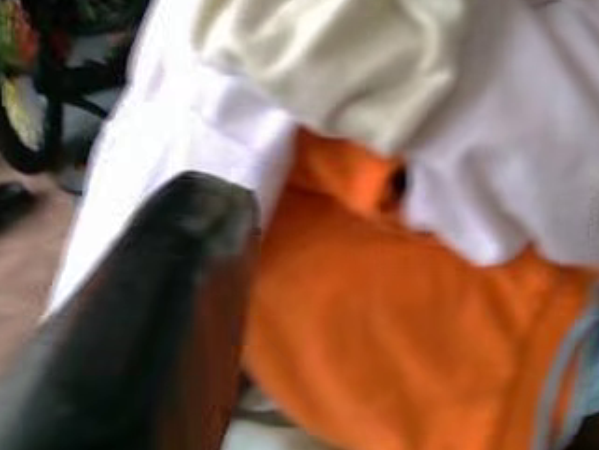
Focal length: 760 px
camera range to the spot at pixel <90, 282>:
75 mm.
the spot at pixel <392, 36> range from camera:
287 mm.
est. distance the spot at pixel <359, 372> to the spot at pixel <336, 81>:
124 mm.
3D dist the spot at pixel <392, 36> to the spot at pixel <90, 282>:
232 mm.
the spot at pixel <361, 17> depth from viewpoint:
291 mm.
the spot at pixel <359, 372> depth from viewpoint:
329 mm.
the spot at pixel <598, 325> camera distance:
311 mm.
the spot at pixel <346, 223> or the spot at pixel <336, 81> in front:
The spot at pixel <336, 81>.
